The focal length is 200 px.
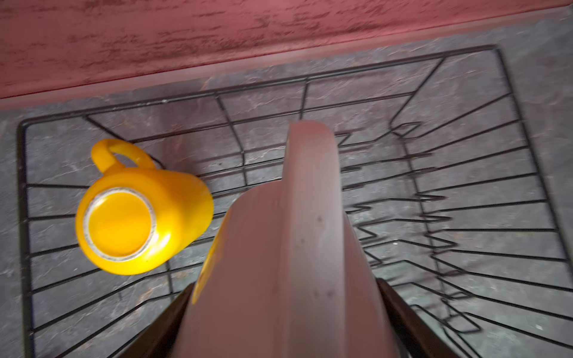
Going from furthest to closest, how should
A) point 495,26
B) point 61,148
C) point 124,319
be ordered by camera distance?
1. point 495,26
2. point 61,148
3. point 124,319

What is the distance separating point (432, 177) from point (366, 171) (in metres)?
0.10

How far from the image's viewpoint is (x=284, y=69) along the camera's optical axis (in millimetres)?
307

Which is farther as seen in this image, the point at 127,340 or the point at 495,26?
the point at 495,26

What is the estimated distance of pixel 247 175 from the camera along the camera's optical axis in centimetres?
28.3

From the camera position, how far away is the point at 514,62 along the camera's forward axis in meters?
0.34

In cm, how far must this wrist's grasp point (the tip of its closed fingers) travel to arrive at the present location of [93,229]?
15.0

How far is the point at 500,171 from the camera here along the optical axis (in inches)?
12.26

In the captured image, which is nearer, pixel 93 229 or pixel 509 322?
pixel 93 229

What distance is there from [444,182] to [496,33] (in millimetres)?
268

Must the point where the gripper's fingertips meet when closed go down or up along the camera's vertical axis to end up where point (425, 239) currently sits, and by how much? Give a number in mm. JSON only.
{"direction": "down", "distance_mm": 32}

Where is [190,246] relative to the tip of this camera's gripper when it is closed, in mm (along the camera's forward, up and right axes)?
(171, -34, -122)

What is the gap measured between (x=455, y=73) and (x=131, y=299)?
0.56 meters

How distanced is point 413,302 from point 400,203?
12.9 centimetres

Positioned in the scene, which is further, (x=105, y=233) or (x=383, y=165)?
(x=383, y=165)

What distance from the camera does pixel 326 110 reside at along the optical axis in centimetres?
30.3

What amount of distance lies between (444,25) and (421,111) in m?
0.15

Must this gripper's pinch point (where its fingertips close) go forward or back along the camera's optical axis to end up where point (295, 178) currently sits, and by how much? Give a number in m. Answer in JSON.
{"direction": "back", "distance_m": 0.031}

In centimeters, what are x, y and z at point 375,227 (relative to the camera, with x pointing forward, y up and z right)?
(28.6, -6.6, 12.9)

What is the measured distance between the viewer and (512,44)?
0.34 m

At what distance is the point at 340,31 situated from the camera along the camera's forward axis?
313 millimetres

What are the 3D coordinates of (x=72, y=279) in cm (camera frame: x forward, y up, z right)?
(25.2, -11.9, -26.5)

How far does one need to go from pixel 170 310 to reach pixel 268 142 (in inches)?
9.17

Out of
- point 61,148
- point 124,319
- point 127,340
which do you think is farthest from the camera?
point 61,148

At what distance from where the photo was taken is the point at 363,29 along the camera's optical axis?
1.054 ft

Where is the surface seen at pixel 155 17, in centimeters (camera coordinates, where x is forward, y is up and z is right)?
(23.0, 17.2, -14.7)

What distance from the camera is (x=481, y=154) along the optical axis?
1.025 feet
